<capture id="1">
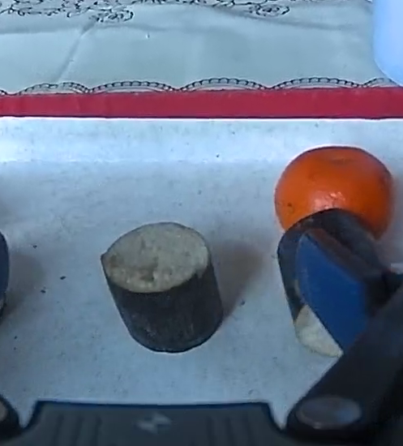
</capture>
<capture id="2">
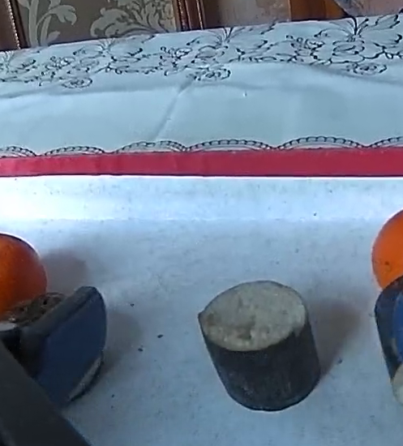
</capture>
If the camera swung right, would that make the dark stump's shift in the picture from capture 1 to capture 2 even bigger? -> no
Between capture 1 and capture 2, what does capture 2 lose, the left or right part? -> right
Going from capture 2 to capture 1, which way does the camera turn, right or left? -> right
